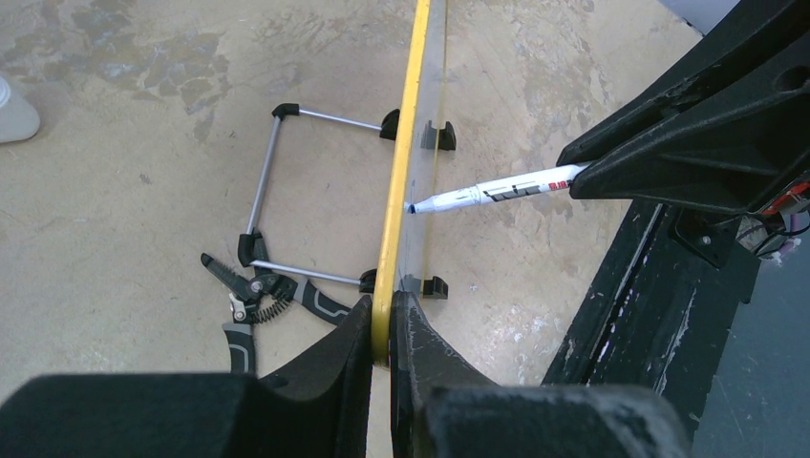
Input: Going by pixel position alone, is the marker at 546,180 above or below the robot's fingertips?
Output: In the image, the marker at 546,180 is above the robot's fingertips.
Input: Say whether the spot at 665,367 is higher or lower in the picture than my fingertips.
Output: The spot at 665,367 is lower in the picture.
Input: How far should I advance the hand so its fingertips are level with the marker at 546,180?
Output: Along the gripper's pointing direction, the marker at 546,180 lies ahead of the fingertips by 0.057 meters.
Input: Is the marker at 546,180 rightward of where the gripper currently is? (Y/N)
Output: Y
